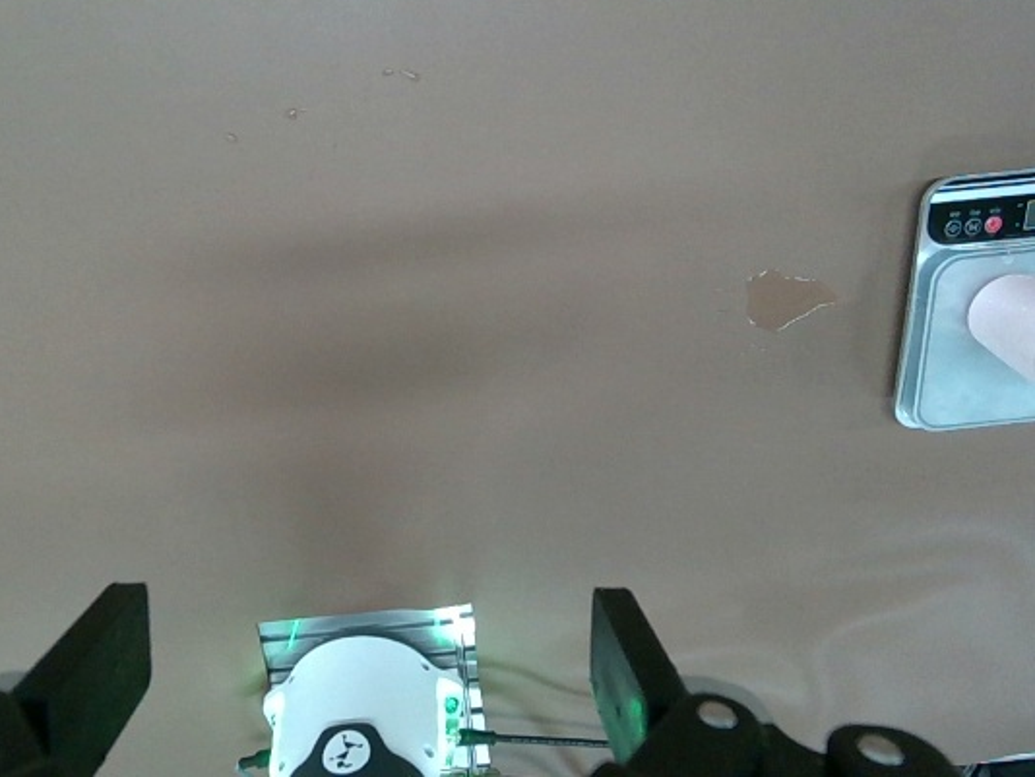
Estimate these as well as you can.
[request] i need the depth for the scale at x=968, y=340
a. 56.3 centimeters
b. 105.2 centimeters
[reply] a
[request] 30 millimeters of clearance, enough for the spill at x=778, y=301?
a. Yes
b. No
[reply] b
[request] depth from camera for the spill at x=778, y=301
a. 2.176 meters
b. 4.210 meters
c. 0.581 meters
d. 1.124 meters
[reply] c
